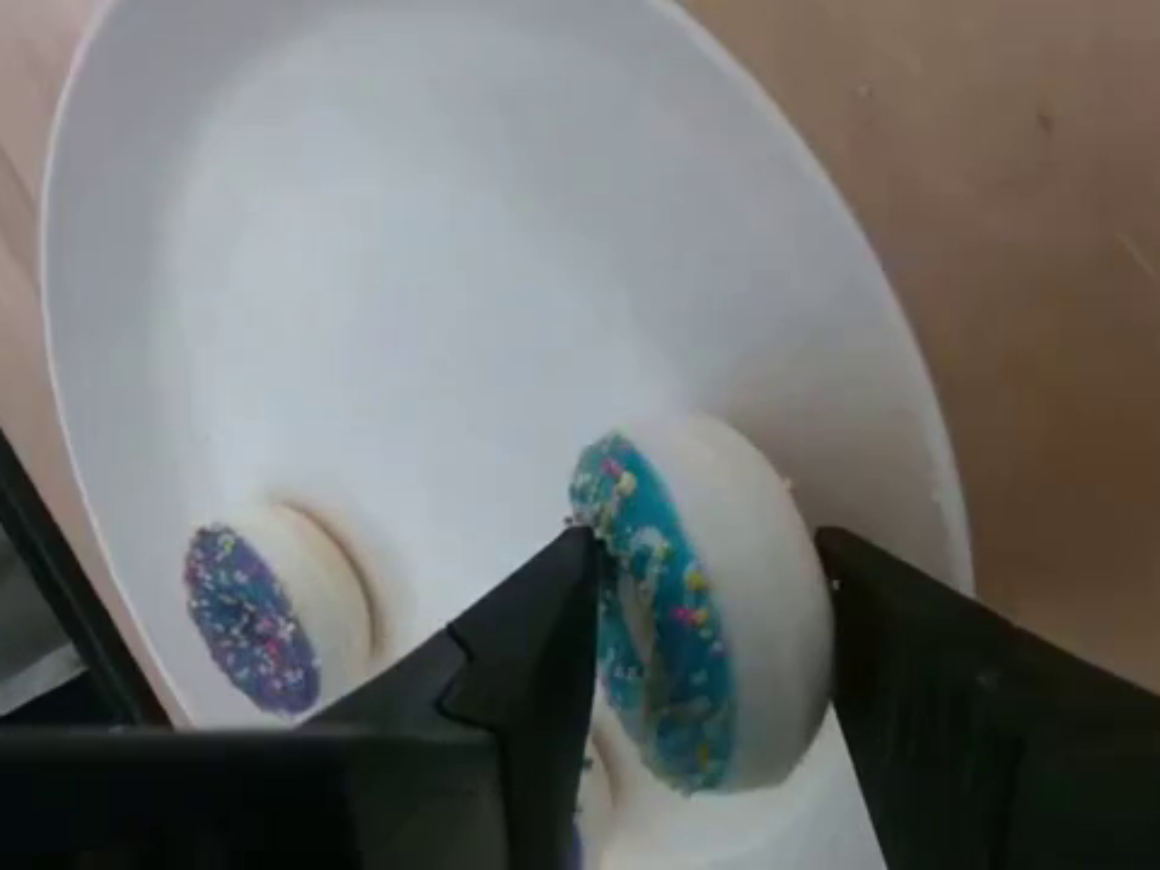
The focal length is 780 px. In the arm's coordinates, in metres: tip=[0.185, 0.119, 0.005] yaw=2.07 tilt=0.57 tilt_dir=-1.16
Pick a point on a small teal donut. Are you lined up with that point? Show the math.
Small teal donut: pixel (663, 663)
Going straight down, the gripper lands at: (723, 561)
Offset right in the image ≈ 0.003 m
Offset up in the image ≈ -0.003 m
Image right, in the arm's axes = (cos(yaw), sin(yaw)) = (cos(2.07), sin(2.07)) = (-0.479, 0.878)
Image up, in the arm's axes = (-sin(yaw), cos(yaw)) = (-0.878, -0.479)
Move = offset right * image right + offset up * image up = 0.003 * (-0.479, 0.878) + (-0.003) * (-0.878, -0.479) = (0.001, 0.004) m
New position = tip + move = (0.185, 0.119) + (0.001, 0.004) = (0.186, 0.123) m
Distance to move = sqrt(0.001^2 + 0.004^2) = 0.004 m
Lined up (within 0.02 m)? 0.004 < 0.02, so yes
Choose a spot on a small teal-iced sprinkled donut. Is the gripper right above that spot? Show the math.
Small teal-iced sprinkled donut: pixel (716, 615)
Going straight down, the gripper lands at: (723, 561)
Offset right in the image ≈ 0.010 m
Offset up in the image ≈ 0.006 m (as if seen from straight overhead; perspective puts the point's pixel below the landing spot)
Image right, in the arm's axes = (cos(yaw), sin(yaw)) = (cos(2.07), sin(2.07)) = (-0.479, 0.878)
Image up, in the arm's axes = (-sin(yaw), cos(yaw)) = (-0.878, -0.479)
Move = offset right * image right + offset up * image up = 0.010 * (-0.479, 0.878) + 0.006 * (-0.878, -0.479) = (-0.010, 0.006) m
New position = tip + move = (0.185, 0.119) + (-0.010, 0.006) = (0.175, 0.125) m
Distance to move = sqrt((-0.010)^2 + 0.006^2) = 0.012 m
Lined up (within 0.02 m)? 0.012 < 0.02, so yes
